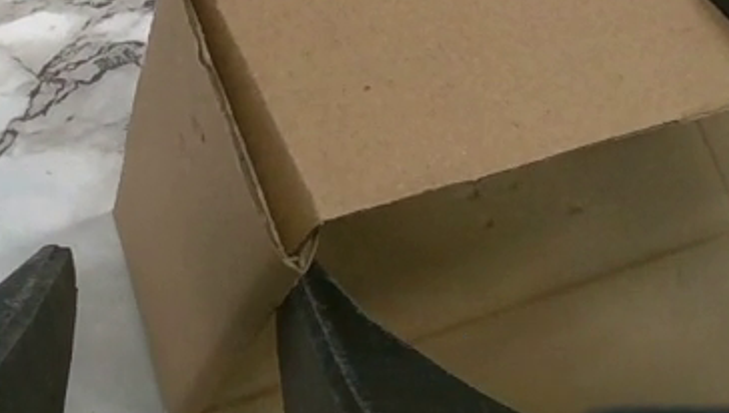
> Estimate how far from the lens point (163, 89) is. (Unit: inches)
5.6 in
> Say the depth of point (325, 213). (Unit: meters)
0.111 m
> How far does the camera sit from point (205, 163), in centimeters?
13.2 cm
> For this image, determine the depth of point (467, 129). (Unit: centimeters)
12.4 cm
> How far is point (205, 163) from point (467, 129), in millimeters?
39 mm
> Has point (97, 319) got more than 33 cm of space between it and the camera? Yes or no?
No
